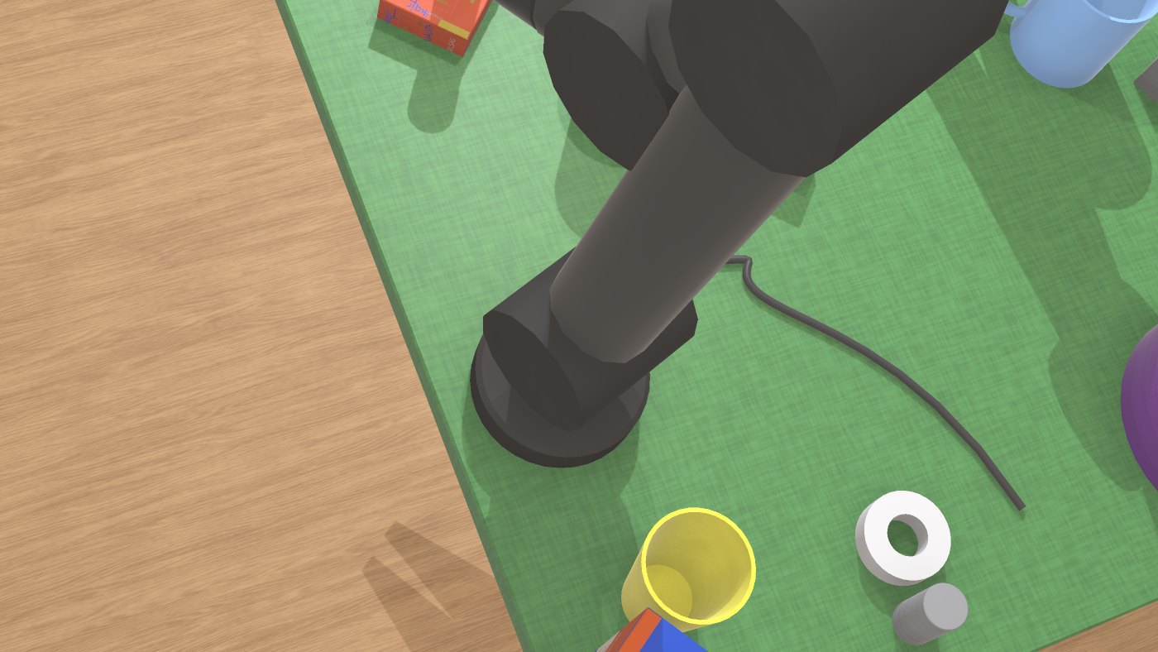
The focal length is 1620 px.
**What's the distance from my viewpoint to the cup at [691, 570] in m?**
1.15

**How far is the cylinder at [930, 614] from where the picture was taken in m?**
1.13

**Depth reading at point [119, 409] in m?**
2.04

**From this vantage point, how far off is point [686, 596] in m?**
1.16

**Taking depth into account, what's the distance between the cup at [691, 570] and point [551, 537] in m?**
0.10

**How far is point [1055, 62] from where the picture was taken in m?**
1.36

